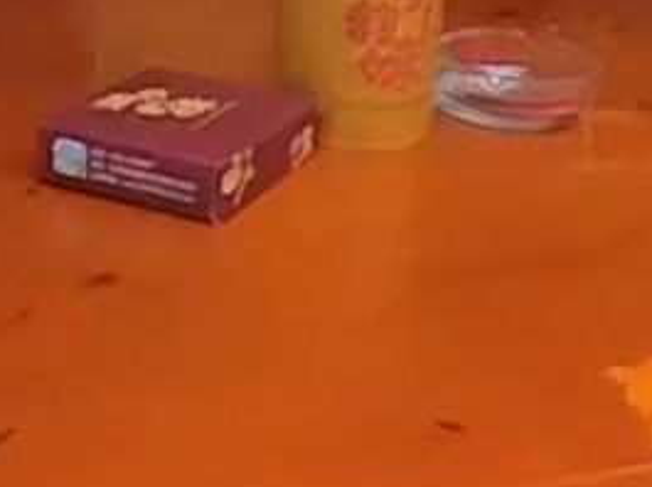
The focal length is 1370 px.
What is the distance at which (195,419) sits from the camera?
1.642 feet

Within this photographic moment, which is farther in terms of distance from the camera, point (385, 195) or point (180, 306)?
point (385, 195)

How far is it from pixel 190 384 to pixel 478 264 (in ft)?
0.56

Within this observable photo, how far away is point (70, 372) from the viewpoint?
0.52 m

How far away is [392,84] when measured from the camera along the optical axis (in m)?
0.74

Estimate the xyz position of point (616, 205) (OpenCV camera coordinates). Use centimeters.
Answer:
(15.2, -2.0, 70.9)

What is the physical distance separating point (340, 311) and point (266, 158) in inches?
5.89

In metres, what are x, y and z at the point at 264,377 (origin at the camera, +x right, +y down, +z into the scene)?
(-0.023, 0.051, 0.528)

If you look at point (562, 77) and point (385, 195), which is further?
point (562, 77)

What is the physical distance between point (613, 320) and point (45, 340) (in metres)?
0.24

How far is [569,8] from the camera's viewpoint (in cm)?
109.1

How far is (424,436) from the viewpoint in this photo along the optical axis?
0.49 metres

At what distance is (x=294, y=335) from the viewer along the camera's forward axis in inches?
22.13

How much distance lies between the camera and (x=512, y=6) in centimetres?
107.0

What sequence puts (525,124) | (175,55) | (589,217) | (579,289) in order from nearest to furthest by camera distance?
(579,289)
(589,217)
(525,124)
(175,55)

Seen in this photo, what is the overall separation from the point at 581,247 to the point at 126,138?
226 mm

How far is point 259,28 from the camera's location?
1.10 metres

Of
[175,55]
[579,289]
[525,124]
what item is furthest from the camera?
[175,55]

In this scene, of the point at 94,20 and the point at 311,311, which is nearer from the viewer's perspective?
the point at 311,311

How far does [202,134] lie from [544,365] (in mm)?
227

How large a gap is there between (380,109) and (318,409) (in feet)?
0.90

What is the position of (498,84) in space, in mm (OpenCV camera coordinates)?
(105, -97, 828)

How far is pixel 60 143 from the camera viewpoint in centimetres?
65.1
